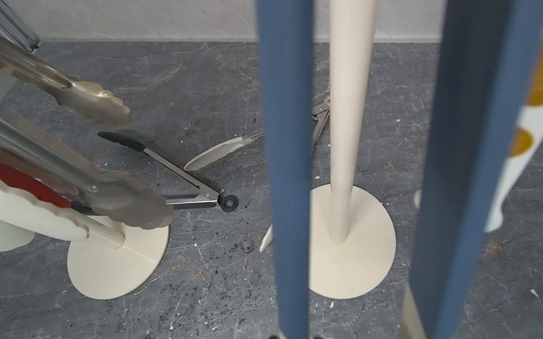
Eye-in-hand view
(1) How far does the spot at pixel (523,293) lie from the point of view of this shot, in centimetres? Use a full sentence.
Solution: The camera is separated from the spot at pixel (523,293) by 28.2 cm.
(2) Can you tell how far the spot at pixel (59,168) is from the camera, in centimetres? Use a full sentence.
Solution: The camera is separated from the spot at pixel (59,168) by 20.3 cm.
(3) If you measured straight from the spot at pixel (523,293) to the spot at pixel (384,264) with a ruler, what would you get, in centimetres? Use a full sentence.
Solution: distance from the spot at pixel (523,293) to the spot at pixel (384,264) is roughly 15.5 cm
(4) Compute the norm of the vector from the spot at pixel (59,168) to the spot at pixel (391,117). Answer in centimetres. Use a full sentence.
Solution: The direct distance between the spot at pixel (59,168) and the spot at pixel (391,117) works out to 39.8 cm.
